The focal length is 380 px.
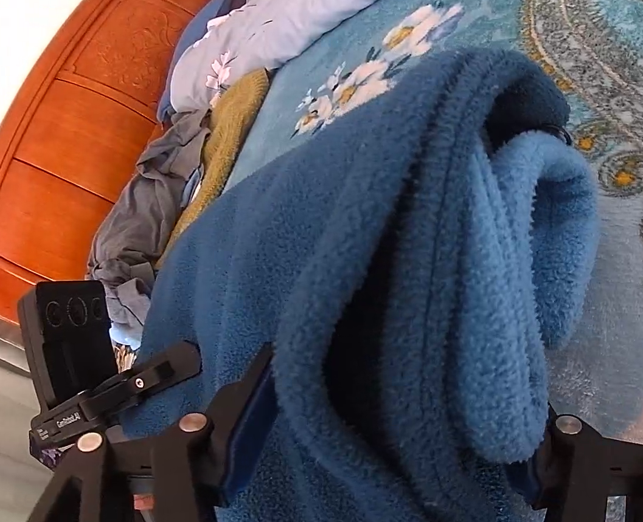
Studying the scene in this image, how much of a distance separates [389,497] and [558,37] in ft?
0.728

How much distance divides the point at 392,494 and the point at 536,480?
1.15 inches

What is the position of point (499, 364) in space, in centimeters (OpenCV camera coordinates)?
(3.1, 1.9, 6.0)

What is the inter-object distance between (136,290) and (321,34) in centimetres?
45.7

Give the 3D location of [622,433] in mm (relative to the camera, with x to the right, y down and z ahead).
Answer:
(89, 55, 77)

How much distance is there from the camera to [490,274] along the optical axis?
0.062m

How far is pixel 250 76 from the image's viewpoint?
0.582 metres

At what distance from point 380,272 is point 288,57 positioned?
561 mm

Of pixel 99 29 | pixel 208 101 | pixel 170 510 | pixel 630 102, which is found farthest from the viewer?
pixel 99 29

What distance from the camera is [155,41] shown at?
0.941 meters

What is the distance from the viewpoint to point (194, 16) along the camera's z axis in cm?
98.5

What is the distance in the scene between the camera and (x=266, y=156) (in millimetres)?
447

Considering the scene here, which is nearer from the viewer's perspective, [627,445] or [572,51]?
[627,445]

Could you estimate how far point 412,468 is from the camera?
0.065 meters

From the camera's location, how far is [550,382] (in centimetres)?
10.5

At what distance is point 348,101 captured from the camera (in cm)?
32.6

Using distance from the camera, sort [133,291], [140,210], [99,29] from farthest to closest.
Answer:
[99,29] → [140,210] → [133,291]

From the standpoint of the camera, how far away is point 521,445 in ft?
0.187

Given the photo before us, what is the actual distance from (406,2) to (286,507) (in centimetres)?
41.6

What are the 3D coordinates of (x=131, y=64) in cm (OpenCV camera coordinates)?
(-59.7, -57.6, 91.5)

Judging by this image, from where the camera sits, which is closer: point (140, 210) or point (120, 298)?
point (120, 298)

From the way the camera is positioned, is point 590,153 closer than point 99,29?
Yes

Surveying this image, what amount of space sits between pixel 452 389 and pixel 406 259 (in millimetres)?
27
